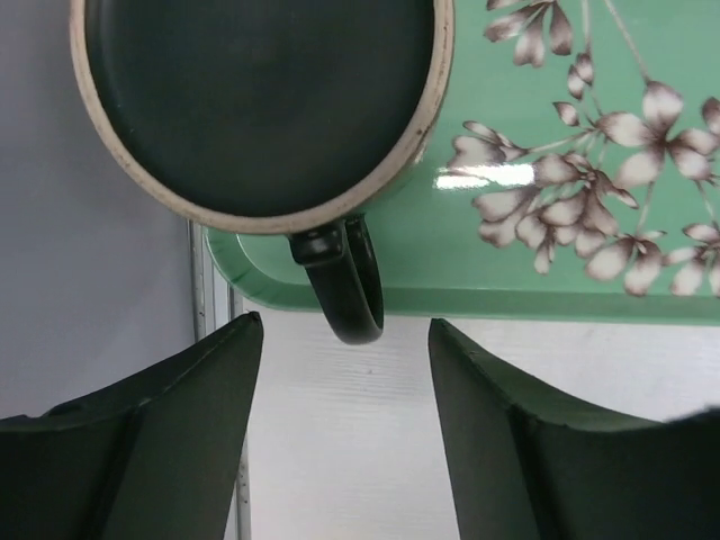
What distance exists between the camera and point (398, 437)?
253mm

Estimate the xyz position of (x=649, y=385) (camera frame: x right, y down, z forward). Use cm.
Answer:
(15.5, 5.9, 23.3)

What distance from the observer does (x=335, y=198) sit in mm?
118

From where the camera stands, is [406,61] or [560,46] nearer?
[406,61]

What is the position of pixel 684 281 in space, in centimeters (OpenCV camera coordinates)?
(16.3, 0.3, 21.8)

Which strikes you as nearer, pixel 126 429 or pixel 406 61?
pixel 126 429

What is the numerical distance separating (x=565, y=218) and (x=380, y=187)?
141 millimetres

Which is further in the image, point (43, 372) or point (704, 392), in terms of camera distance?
point (704, 392)

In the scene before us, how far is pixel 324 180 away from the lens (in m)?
0.119

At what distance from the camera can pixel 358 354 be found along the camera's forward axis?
247mm

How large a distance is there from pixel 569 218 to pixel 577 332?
0.200ft

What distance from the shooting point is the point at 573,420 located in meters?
0.065

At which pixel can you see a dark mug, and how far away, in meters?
[260, 101], 0.120 meters

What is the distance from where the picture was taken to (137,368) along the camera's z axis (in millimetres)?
228

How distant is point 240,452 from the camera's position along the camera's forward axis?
0.413ft

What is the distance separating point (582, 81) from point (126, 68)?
19.3 cm

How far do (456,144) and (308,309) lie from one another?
112 millimetres

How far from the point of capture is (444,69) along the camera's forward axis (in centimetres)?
10.9
